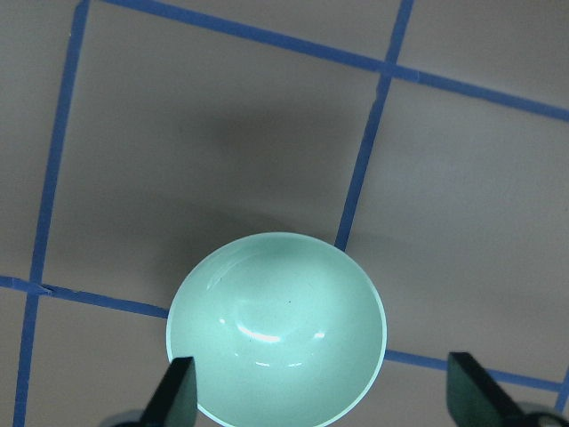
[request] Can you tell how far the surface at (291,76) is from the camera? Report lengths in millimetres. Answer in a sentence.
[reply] As far as I can tell, the surface at (291,76) is 318 mm from the camera.
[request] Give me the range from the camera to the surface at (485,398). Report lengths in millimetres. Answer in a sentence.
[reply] Looking through the camera, the surface at (485,398) is about 110 mm away.
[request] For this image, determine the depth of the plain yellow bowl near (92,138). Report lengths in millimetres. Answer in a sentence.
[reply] I don't see the plain yellow bowl anywhere in the frame.
